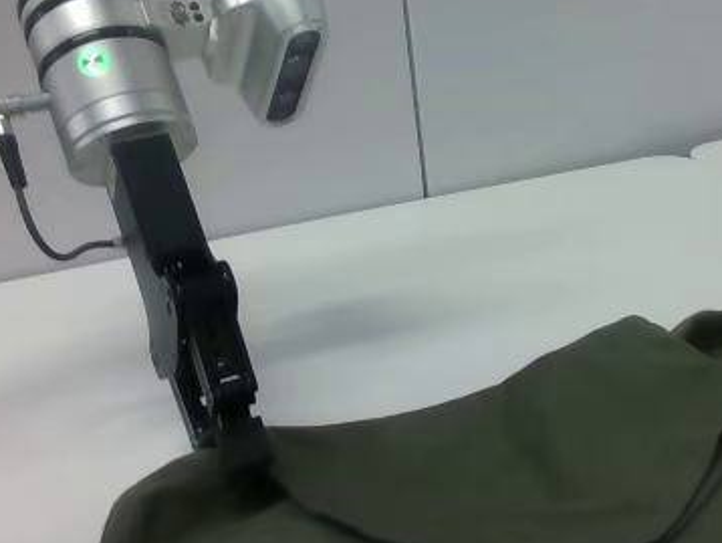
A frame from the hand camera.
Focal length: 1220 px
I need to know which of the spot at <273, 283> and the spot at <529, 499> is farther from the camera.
spot at <273, 283>
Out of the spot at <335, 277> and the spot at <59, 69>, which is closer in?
spot at <59, 69>
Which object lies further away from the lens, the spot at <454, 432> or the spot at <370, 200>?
spot at <370, 200>
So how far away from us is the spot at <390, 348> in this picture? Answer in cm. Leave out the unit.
66.3
